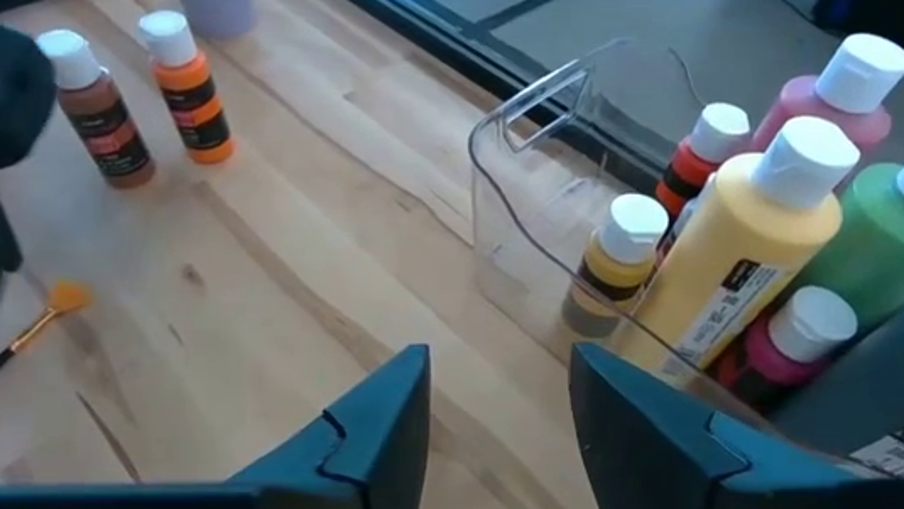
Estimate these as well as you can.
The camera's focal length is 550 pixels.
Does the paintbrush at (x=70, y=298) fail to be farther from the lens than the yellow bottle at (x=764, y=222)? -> No.
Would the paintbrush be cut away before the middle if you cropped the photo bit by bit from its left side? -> Yes.
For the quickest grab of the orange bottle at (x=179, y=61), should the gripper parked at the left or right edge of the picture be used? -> Left.
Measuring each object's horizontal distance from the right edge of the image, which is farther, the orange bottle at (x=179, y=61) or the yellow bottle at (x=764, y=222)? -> The orange bottle.
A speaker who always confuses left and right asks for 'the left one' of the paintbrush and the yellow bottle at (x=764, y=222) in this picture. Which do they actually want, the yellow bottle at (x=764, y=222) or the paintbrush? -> The yellow bottle.
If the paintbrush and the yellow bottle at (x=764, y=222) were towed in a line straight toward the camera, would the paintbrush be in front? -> No.
